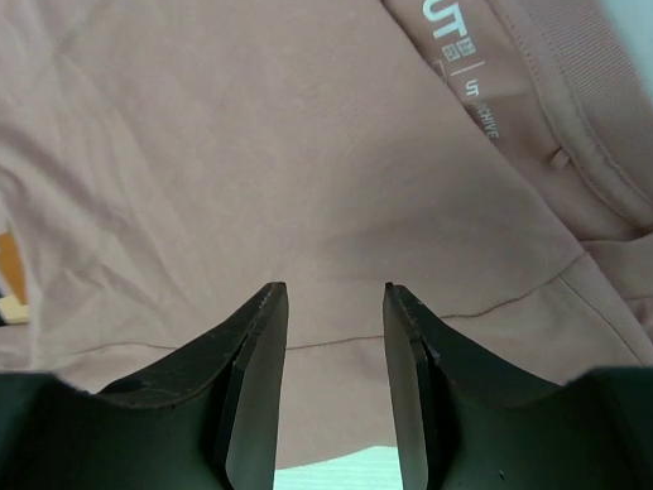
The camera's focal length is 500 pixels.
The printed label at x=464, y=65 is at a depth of 6.3in.
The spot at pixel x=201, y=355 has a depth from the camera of 3.6in.
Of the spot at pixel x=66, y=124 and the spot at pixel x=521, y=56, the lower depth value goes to the spot at pixel x=521, y=56.
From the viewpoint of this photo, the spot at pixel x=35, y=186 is 8.4in away.
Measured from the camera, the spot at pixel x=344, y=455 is 8.7in away.
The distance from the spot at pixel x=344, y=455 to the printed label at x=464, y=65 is 6.6in.
